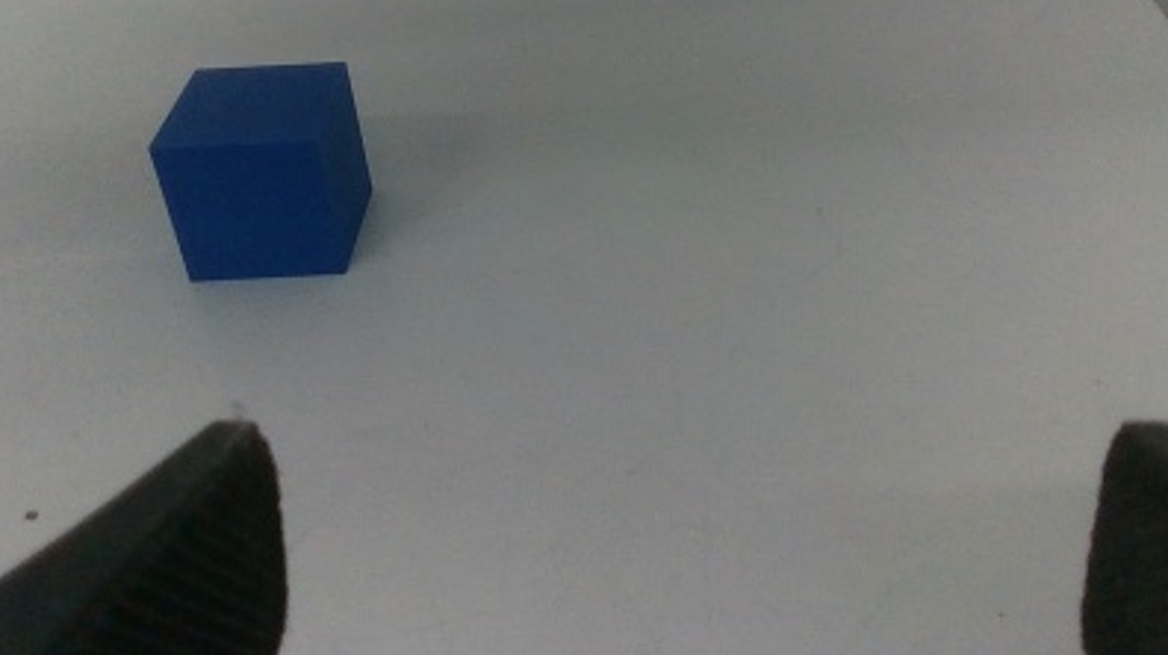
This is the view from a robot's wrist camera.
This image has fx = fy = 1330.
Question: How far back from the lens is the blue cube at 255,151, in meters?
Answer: approximately 0.399 m

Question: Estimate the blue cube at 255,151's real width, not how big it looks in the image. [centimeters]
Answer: approximately 6.7 cm

